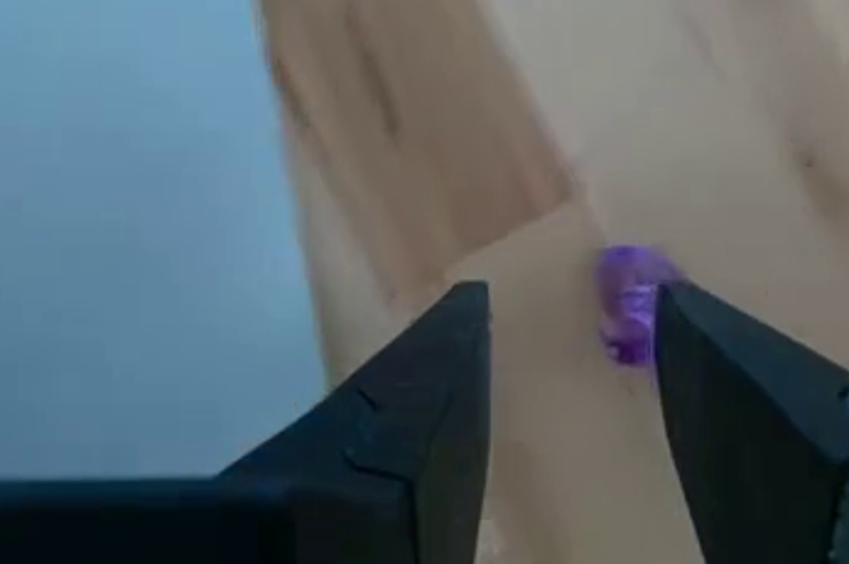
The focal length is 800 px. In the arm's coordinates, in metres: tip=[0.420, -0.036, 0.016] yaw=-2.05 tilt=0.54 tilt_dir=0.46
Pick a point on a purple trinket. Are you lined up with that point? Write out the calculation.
Purple trinket: at (629, 307)
Going straight down, the gripper lands at: (628, 286)
Gap right in the image ≈ 0.000 m
Gap up in the image ≈ -0.003 m
Image right, in the arm's axes = (cos(yaw), sin(yaw)) = (cos(-2.05), sin(-2.05)) = (-0.461, -0.887)
Image up, in the arm's axes = (-sin(yaw), cos(yaw)) = (0.887, -0.461)
Move = gap right * image right + gap up * image up = 0.000 * (-0.461, -0.887) + (-0.003) * (0.887, -0.461) = (-0.003, 0.001) m
Goal = tip + move = (0.420, -0.036) + (-0.003, 0.001) = (0.417, -0.035) m
Distance to move = sqrt((-0.003)^2 + 0.001^2) = 0.003 m
Lined up (within 0.02 m)? 0.003 < 0.02, so yes
